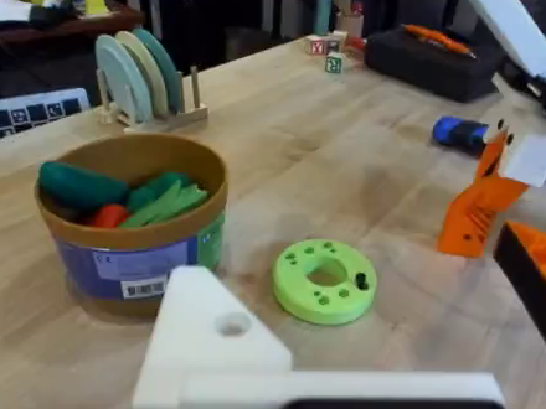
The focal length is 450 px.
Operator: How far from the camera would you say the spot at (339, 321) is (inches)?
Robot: Approx. 14.1 in
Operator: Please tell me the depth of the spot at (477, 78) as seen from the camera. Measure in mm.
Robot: Approx. 740 mm
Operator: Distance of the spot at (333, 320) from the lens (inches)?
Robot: Approx. 14.1 in
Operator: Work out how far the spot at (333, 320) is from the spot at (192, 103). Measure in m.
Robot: Approx. 0.452 m
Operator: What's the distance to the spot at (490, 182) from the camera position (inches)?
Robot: Approx. 15.0 in
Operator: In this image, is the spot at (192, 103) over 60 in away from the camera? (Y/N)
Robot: N
